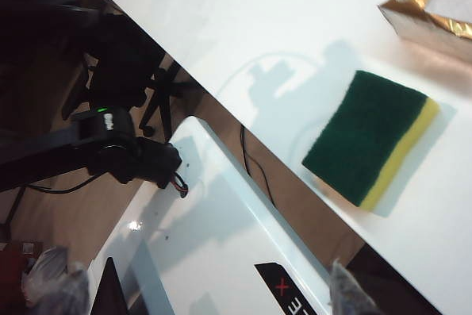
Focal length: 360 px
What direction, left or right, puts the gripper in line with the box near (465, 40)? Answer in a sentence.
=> In this image, the box near (465, 40) sits on the gripper's right.
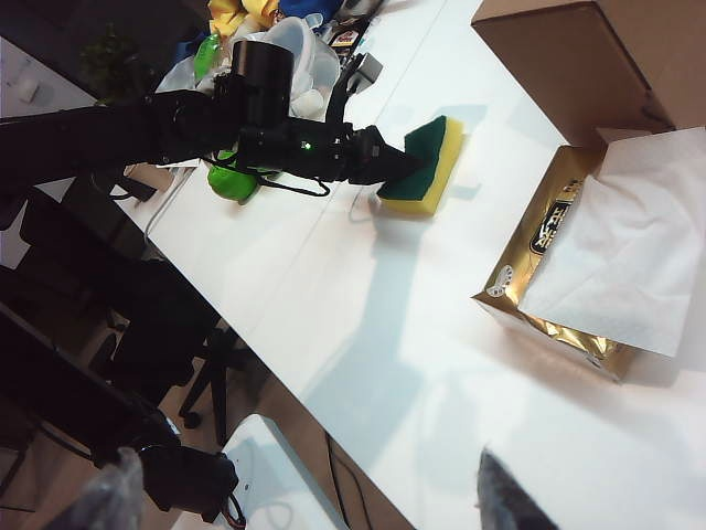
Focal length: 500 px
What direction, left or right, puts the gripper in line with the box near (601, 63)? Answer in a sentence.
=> In this image, the box near (601, 63) sits on the gripper's right.
